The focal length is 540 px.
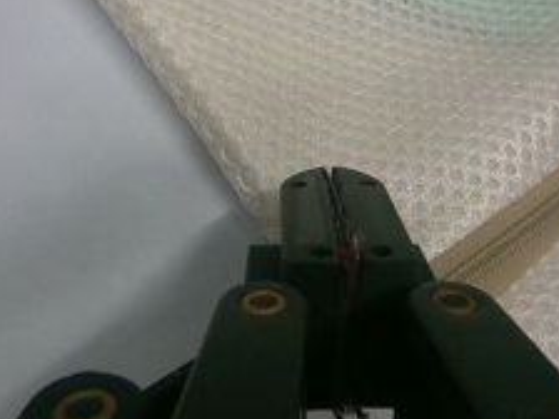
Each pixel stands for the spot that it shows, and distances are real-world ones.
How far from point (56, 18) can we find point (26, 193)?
4.5 cm

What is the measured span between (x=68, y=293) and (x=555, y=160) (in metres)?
0.105

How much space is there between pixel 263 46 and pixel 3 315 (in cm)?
8.1

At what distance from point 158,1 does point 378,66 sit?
55 mm

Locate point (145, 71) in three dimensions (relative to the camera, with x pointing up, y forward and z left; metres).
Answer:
(0.032, 0.124, 0.031)

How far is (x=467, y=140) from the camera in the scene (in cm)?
11.7

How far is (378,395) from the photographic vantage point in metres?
0.077

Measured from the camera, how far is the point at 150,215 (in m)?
0.111

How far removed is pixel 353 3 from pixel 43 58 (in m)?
0.077

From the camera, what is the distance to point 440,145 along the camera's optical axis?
4.74 inches

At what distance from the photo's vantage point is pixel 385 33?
0.453ft

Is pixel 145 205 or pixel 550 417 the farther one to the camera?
pixel 145 205

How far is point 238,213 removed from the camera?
11.5 centimetres

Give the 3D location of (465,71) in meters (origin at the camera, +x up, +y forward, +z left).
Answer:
(0.035, 0.135, -0.047)

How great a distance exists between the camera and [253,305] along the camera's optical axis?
0.070 metres

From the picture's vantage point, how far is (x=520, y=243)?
10.7cm

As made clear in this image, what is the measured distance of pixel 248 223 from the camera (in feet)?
0.371

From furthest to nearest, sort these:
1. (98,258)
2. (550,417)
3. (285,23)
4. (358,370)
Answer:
(285,23) → (98,258) → (358,370) → (550,417)

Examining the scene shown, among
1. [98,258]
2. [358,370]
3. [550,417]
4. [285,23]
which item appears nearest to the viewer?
[550,417]

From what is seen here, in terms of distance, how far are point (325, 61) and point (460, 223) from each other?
5.3cm

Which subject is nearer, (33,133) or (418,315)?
(418,315)

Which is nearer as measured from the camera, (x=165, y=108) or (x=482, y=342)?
(x=482, y=342)

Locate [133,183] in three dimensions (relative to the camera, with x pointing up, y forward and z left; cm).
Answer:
(0.6, 11.3, 3.1)
